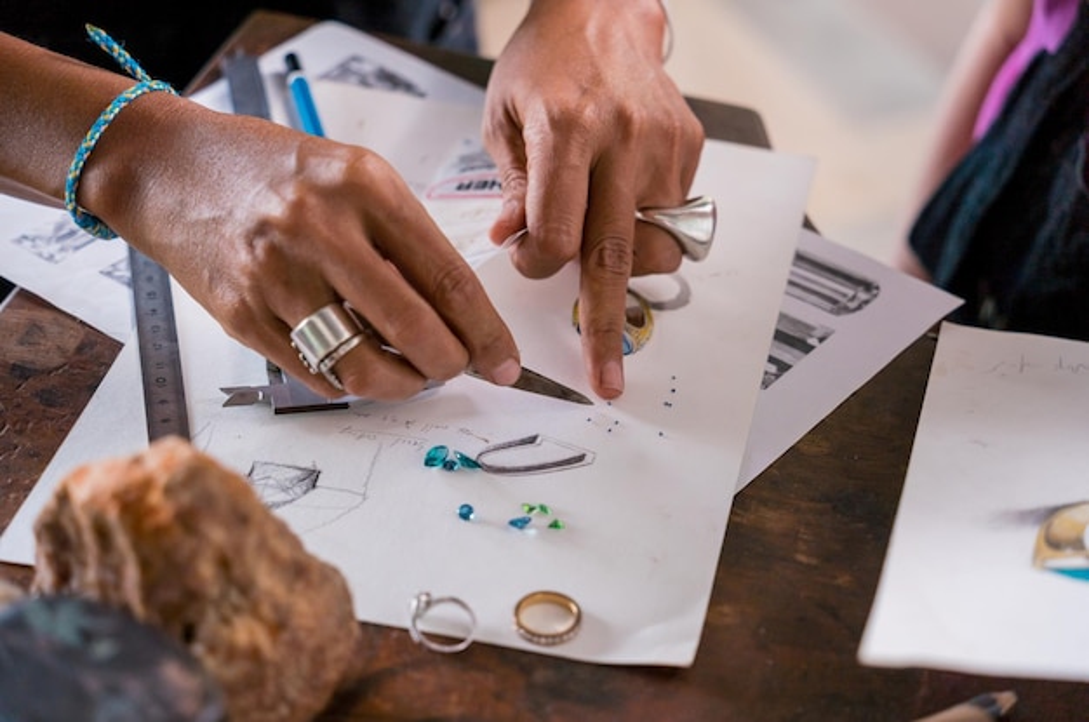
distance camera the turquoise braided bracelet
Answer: Approximately 53.2 cm
